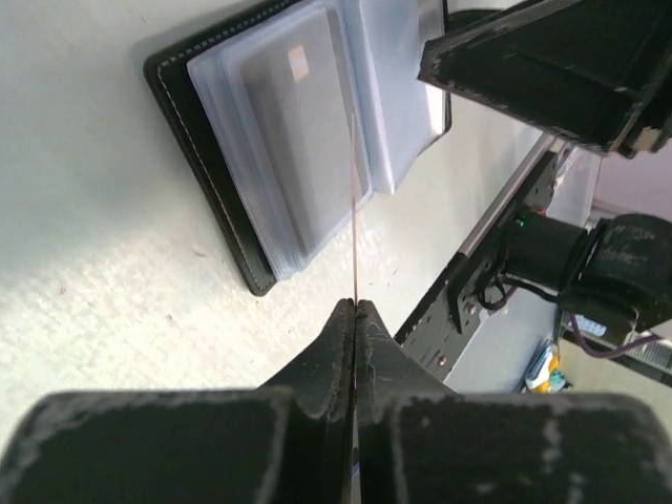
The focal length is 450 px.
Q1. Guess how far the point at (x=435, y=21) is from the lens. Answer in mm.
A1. It's 220 mm away.

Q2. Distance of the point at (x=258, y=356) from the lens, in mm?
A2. 221 mm.

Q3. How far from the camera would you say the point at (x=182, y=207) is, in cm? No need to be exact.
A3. It's about 16 cm away.

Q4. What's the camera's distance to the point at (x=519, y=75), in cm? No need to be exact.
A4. 18 cm, roughly.

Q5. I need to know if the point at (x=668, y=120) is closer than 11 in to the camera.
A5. Yes.

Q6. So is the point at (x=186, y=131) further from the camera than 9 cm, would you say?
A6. Yes.

